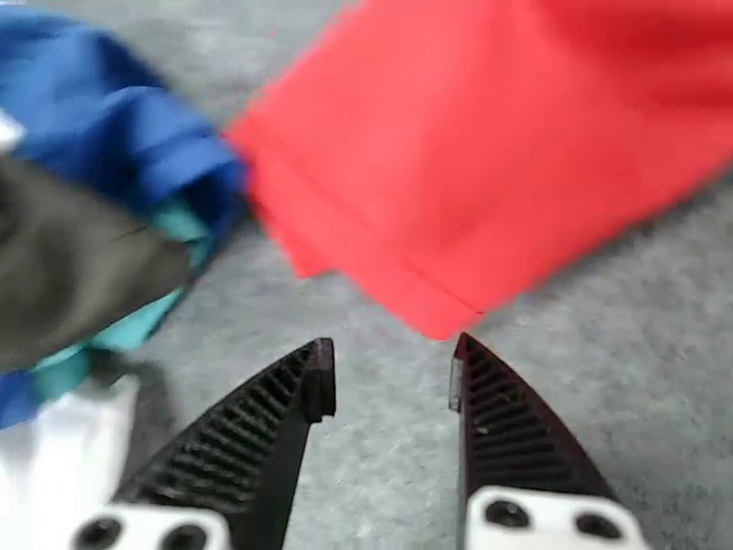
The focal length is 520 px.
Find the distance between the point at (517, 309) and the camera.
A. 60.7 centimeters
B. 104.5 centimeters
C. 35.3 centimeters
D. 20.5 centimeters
D.
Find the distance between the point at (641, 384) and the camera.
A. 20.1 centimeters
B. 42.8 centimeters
A.
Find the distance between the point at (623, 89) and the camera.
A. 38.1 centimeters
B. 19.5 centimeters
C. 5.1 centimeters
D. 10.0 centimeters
B.
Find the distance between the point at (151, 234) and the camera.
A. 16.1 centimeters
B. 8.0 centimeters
A.
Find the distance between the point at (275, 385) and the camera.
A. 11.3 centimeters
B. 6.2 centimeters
A.
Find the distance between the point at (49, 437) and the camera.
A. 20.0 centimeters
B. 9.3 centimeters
A.
